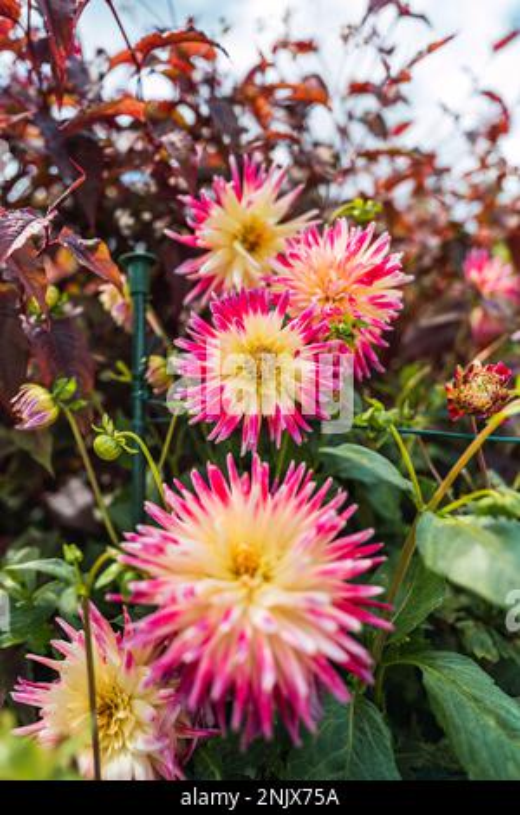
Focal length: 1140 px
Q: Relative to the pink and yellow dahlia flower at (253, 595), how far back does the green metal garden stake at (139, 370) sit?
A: about 24.9 cm
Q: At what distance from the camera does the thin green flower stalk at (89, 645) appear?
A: about 56.7 cm
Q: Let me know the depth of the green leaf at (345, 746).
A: about 60.7 cm
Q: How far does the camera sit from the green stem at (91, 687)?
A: about 56.0 cm
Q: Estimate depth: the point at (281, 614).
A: about 53.9 cm
